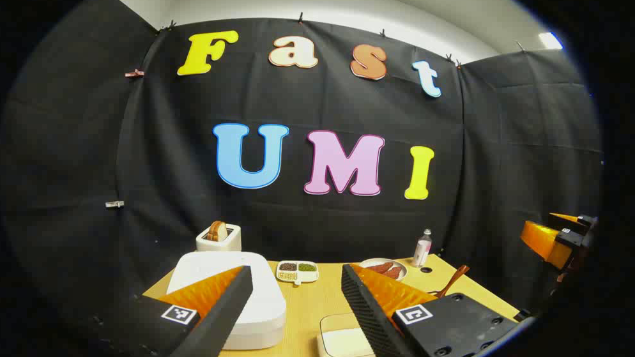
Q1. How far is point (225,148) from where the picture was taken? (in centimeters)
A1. 80.5 cm

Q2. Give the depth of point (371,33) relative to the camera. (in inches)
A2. 33.8 in

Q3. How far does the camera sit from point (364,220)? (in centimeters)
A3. 91.6 cm

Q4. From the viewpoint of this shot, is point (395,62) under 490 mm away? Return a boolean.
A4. false

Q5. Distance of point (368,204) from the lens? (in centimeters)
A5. 91.4 cm

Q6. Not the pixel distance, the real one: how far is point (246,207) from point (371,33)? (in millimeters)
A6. 1260 mm

